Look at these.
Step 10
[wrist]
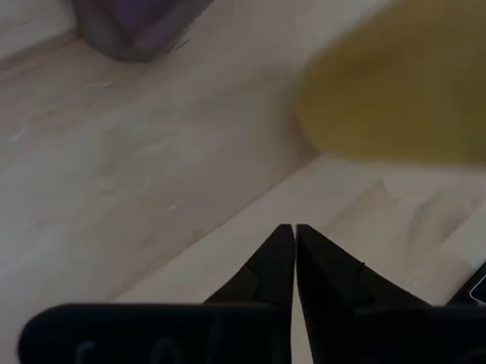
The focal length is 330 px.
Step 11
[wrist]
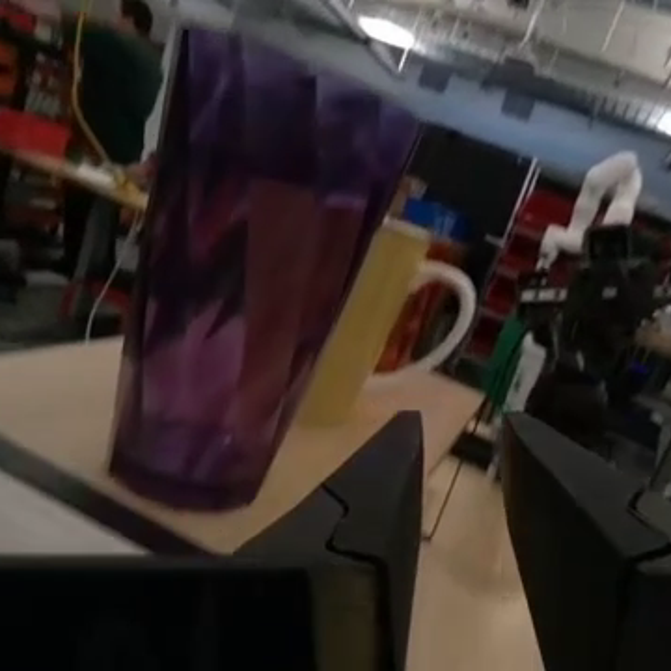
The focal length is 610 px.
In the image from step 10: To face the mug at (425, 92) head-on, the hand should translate 5.2 centimeters right and 4.6 centimeters up.
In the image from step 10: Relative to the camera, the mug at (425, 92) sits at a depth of 12.7 centimeters.
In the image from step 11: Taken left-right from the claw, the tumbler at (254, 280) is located 6.5 centimeters left.
